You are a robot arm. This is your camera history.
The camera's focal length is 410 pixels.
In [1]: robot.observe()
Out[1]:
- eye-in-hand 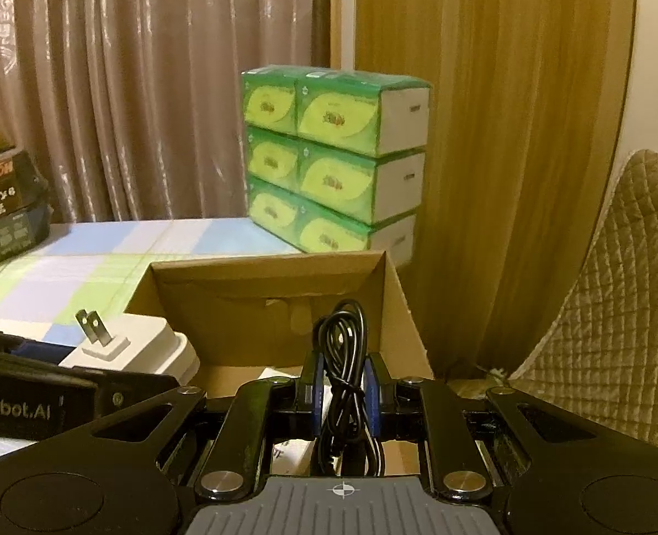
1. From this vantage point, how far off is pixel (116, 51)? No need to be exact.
120 centimeters
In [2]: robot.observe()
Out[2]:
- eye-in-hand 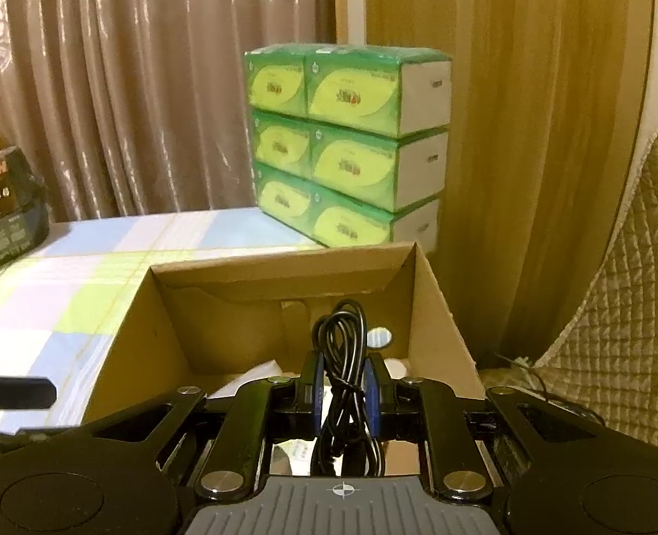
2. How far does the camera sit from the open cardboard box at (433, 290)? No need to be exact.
27 centimeters
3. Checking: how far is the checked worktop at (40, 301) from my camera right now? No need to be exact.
48 centimeters
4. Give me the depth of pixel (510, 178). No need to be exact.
63 centimeters
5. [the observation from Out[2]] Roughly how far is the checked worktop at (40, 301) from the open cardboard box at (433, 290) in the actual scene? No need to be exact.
52 centimeters
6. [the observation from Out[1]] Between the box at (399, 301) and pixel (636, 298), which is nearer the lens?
The box at (399, 301)
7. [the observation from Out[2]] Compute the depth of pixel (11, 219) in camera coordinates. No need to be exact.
53 centimeters
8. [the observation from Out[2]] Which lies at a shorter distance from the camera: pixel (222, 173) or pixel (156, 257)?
Pixel (156, 257)
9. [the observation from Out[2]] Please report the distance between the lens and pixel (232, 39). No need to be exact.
122 centimeters
